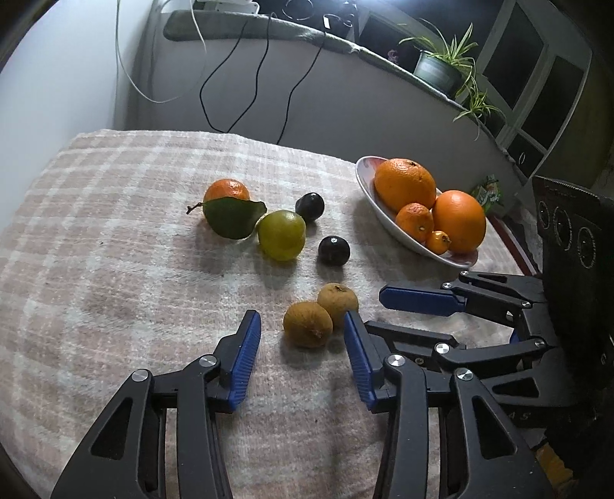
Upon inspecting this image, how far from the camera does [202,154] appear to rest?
0.223m

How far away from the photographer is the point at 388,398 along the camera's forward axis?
6.5cm

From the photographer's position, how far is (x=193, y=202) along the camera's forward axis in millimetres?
178

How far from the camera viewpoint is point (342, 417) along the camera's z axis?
0.108 m

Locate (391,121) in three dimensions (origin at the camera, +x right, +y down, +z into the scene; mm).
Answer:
(246, -371, 547)

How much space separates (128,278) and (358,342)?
0.137 metres

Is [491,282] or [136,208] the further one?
[136,208]

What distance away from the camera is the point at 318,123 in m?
0.535

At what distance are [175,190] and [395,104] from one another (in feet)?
1.959

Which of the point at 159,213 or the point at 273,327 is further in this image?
the point at 159,213

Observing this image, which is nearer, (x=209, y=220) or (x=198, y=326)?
(x=198, y=326)

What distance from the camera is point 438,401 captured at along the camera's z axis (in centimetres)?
6.3

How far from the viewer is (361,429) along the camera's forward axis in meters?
0.105

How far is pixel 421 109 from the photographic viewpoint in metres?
0.518

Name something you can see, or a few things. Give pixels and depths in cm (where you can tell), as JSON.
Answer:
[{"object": "worktop", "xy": [114, 238], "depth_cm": 13.0}, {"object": "potted plant", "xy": [441, 65]}, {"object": "grey panel", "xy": [307, 100], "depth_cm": 47.9}]

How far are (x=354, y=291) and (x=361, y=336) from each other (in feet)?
0.264

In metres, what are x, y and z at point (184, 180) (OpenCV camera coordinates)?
(-0.109, -0.069, 0.190)

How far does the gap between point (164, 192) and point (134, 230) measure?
4.8 cm
